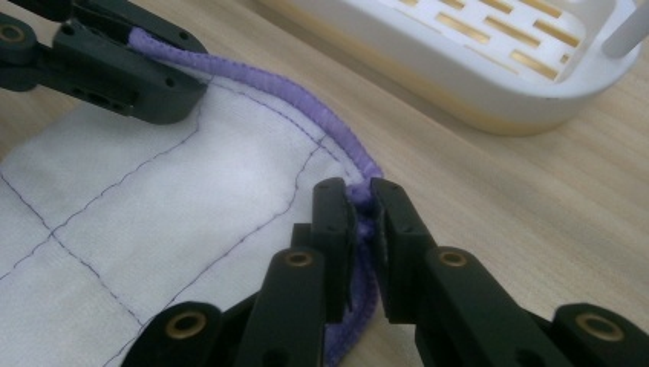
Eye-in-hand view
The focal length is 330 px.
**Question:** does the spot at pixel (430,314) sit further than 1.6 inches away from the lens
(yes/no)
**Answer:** yes

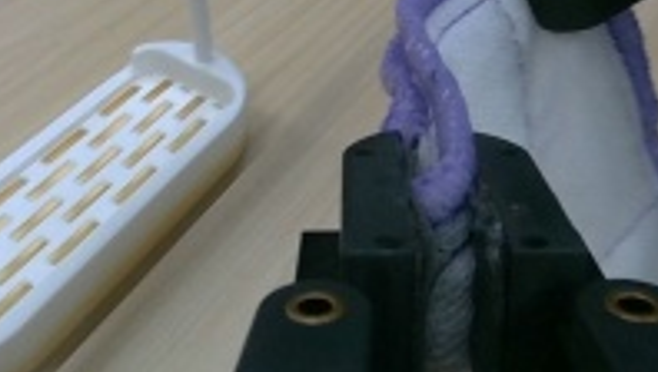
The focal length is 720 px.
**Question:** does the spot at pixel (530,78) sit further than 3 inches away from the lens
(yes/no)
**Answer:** yes

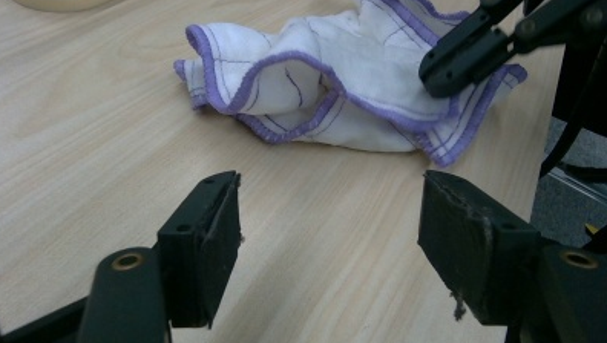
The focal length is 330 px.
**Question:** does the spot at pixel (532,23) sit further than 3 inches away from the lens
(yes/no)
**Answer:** yes

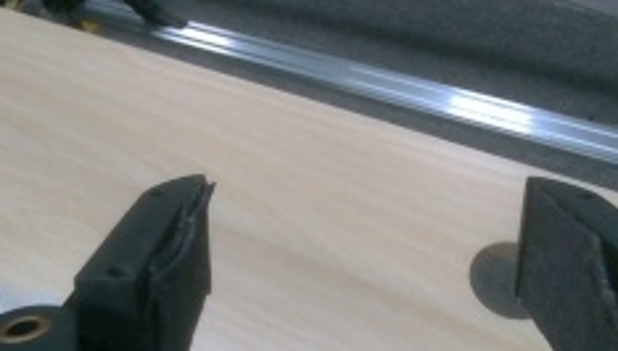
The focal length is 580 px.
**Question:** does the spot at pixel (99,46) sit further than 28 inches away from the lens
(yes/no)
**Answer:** no

